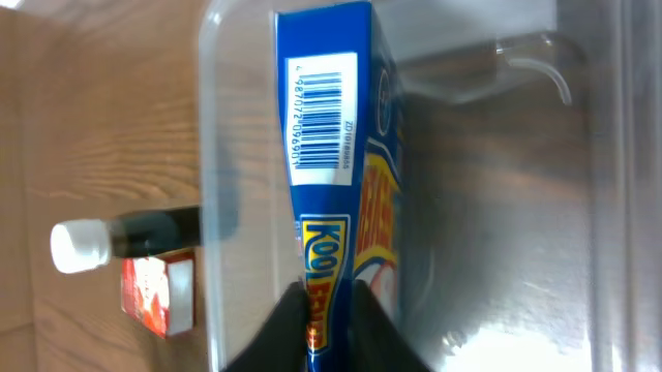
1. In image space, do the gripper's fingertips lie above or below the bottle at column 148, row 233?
below
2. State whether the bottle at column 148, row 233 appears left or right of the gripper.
left
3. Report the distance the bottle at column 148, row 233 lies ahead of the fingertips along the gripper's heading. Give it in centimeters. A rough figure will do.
11
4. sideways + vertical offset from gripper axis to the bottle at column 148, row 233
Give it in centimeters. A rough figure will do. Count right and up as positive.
(-12, -5)
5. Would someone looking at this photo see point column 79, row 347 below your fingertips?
yes
